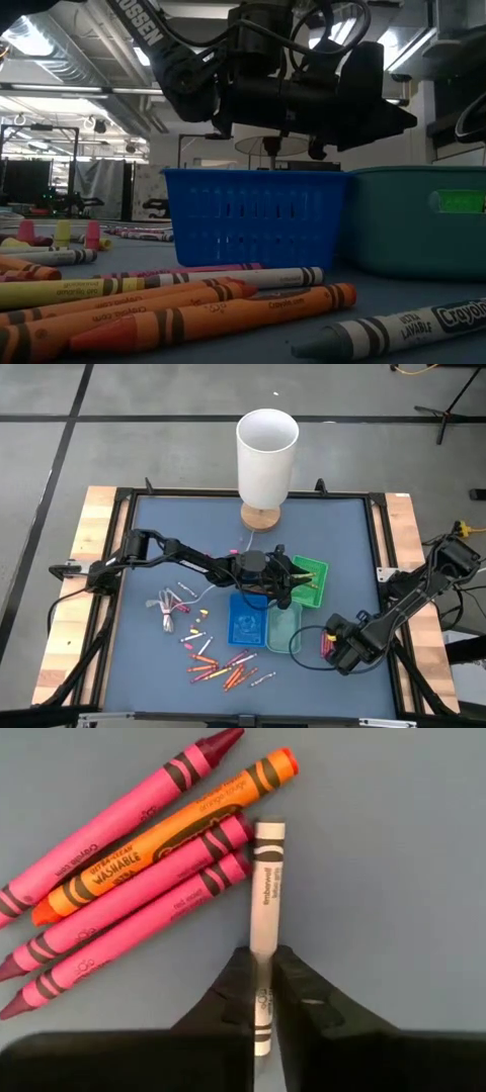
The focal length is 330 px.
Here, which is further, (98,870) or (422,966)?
(422,966)

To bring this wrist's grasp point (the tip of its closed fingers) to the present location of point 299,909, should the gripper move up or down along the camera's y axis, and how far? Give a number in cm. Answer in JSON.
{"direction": "up", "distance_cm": 1.8}

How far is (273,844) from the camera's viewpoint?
0.09 metres

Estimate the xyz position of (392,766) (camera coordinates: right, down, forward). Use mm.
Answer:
(44, -42, 98)

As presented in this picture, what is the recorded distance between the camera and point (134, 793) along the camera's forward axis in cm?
8.7

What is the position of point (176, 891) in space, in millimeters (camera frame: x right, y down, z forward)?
(-19, -5, 94)

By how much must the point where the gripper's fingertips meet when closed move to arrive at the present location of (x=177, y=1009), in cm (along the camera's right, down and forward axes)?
(-3.0, 1.5, 0.0)

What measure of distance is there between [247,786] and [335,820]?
3.0 cm

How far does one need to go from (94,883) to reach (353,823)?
0.255 ft

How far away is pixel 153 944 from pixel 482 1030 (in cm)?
12.0

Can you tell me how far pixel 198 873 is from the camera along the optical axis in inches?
3.69

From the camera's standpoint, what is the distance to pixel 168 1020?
11.0 cm

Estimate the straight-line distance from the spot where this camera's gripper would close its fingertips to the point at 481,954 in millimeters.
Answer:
73

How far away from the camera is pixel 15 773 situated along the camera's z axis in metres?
0.09

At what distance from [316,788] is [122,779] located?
0.182 feet

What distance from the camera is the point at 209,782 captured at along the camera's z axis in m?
0.09

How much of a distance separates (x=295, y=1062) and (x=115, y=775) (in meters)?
0.09

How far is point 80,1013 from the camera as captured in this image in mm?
108

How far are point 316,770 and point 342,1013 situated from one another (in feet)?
0.22

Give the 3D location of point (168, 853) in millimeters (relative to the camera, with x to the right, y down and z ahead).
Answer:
(-21, -16, 92)

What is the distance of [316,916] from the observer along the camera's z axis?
107 mm

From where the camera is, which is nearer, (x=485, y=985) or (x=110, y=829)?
(x=110, y=829)

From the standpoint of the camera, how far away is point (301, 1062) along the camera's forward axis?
0.245 ft

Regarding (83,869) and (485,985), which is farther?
(485,985)

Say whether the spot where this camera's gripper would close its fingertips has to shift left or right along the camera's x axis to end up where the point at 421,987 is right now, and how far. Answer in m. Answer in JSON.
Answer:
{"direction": "right", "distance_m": 0.053}
